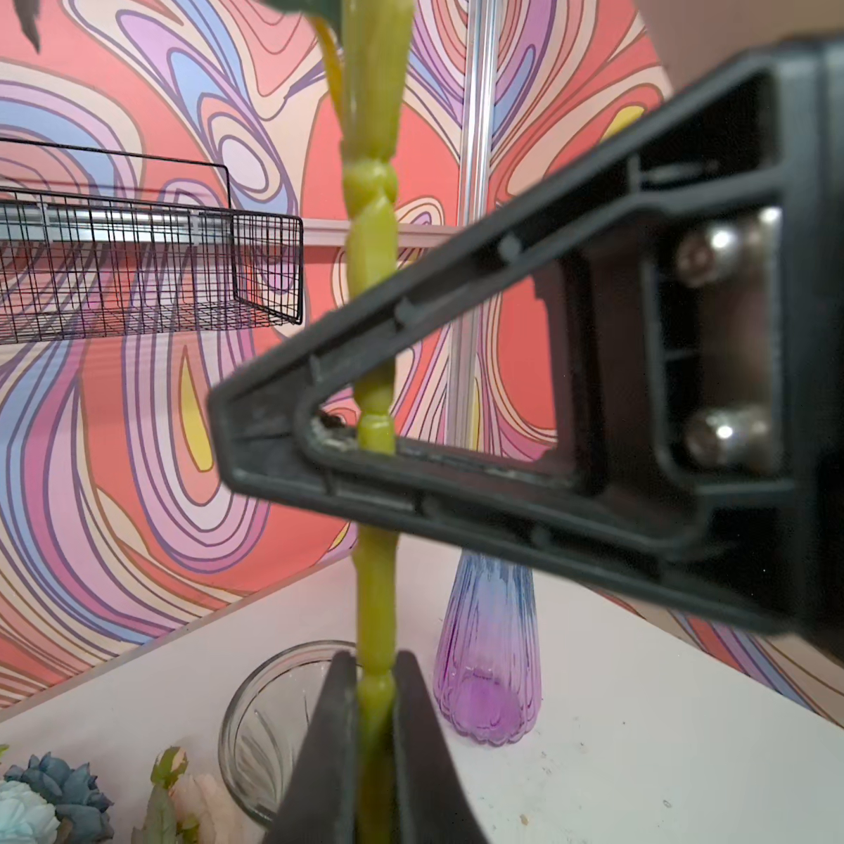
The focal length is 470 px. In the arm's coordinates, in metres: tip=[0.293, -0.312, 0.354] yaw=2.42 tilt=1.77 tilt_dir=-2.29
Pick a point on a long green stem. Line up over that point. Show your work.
Long green stem: at (374, 585)
Spot straight below the gripper: (366, 688)
Error right in the image ≈ 0.000 m
Error up in the image ≈ -0.006 m (measured parallel to the ground, though from here the point appears above the landing spot)
Image right, in the arm's axes = (cos(yaw), sin(yaw)) = (cos(2.42), sin(2.42)) = (-0.751, 0.661)
Image up, in the arm's axes = (-sin(yaw), cos(yaw)) = (-0.661, -0.751)
Move = error right * image right + error up * image up = 0.000 * (-0.751, 0.661) + (-0.006) * (-0.661, -0.751) = (0.004, 0.005) m
New position = tip + move = (0.293, -0.312) + (0.004, 0.005) = (0.297, -0.307) m
Distance to move = sqrt(0.004^2 + 0.005^2) = 0.006 m
Lined up already (within 0.02 m)? 0.006 < 0.02, so yes
